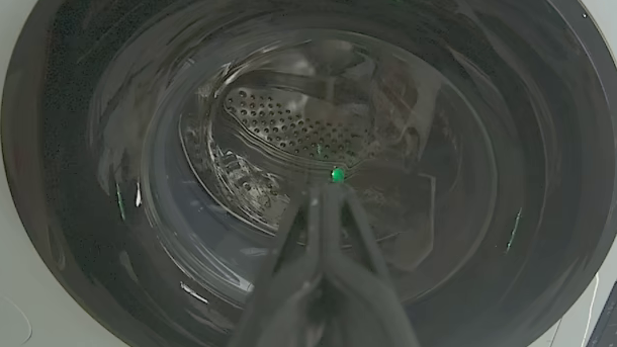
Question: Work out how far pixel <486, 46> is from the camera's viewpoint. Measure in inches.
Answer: 13.1

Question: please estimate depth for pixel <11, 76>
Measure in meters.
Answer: 0.373

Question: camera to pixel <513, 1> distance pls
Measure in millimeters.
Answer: 310

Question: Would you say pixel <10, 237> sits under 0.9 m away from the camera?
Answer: yes

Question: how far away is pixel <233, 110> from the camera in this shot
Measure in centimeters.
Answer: 44.4

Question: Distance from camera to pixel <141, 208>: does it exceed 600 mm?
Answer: no

